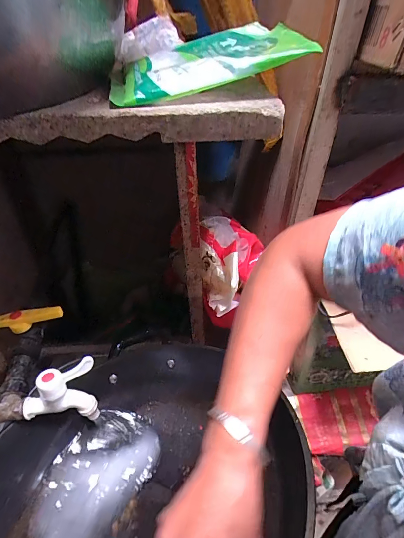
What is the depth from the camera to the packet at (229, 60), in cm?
29.5
